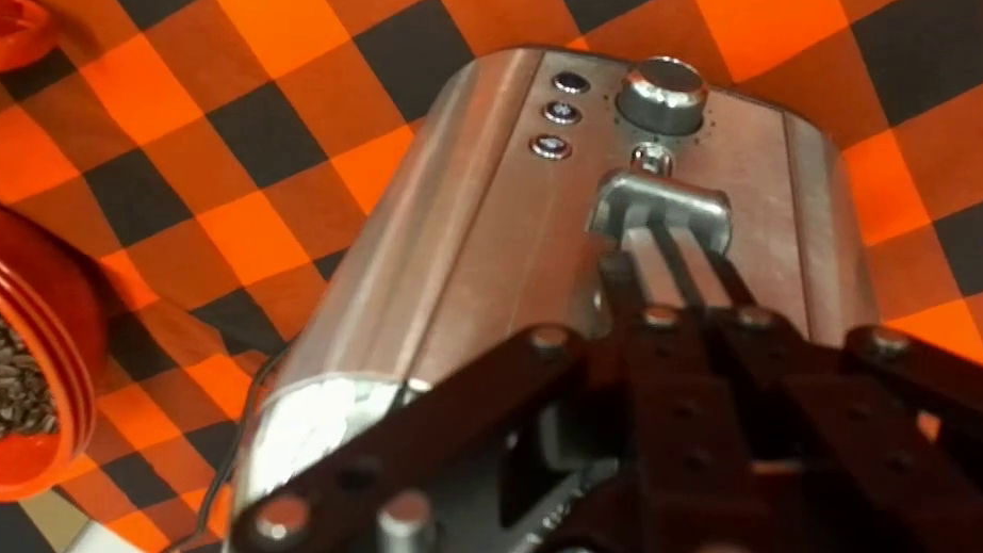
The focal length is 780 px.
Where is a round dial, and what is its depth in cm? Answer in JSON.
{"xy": [661, 97], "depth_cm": 22.8}
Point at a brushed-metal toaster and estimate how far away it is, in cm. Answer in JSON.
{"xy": [480, 239], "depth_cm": 19.1}
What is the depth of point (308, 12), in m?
0.302
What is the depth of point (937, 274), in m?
0.298
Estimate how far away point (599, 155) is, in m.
0.222
